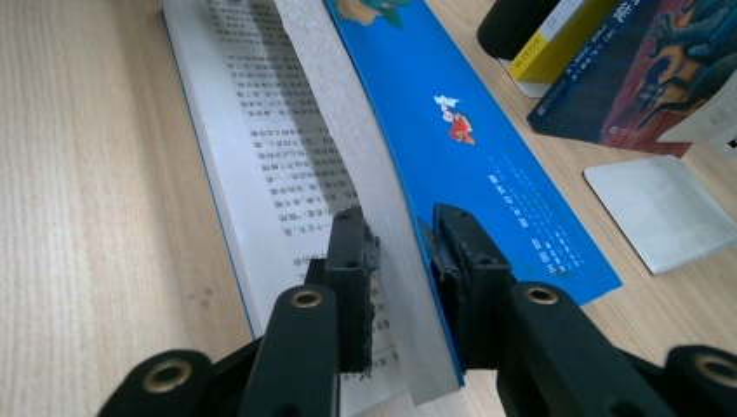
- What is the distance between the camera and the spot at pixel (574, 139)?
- Roughly 29 centimetres from the viewpoint.
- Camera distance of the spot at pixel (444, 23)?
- 32 centimetres from the camera.
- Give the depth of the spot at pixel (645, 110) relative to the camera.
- It's roughly 29 centimetres from the lens.
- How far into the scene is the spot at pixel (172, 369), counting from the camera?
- Roughly 6 centimetres.
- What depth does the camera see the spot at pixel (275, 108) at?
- Depth: 19 centimetres.
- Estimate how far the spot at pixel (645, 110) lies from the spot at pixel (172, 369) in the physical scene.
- Around 35 centimetres, point to point.
